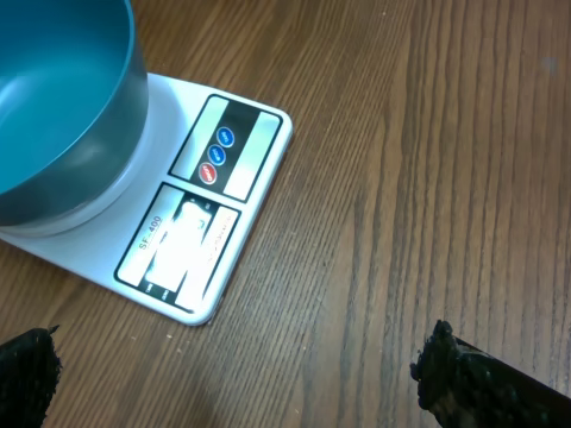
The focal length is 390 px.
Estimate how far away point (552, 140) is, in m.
0.243
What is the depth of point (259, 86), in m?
0.294
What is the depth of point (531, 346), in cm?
20.2
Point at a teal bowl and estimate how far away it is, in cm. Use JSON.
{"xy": [5, 79], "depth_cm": 27.3}
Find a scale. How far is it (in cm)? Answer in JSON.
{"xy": [151, 239], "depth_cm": 23.6}
